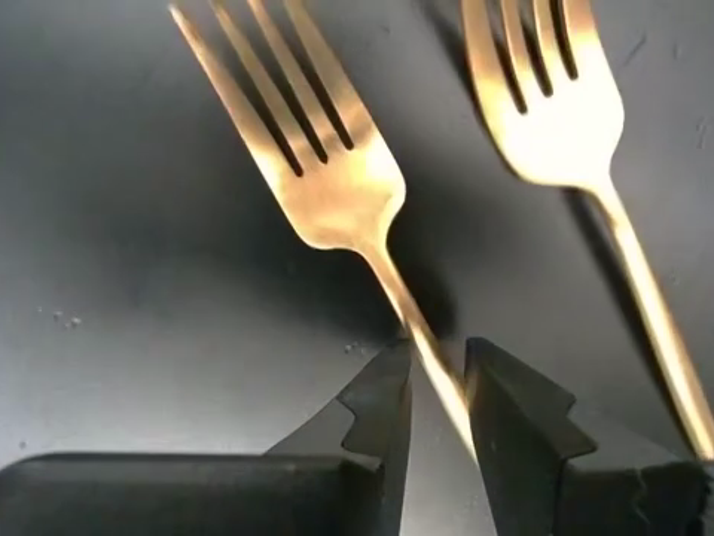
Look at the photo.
How far away from the viewer does the gold fork located at x=308, y=149 sit, in centimeters? A rough figure will do. Write numbers in words.

ten centimetres

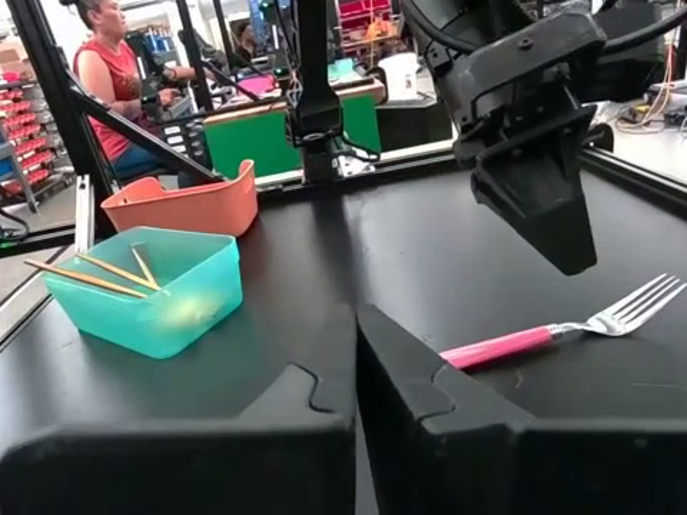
How far away from the viewer does point x=49, y=75 sit, in centimeters? A rough figure will do. Write numbers in words.

sixty-four centimetres

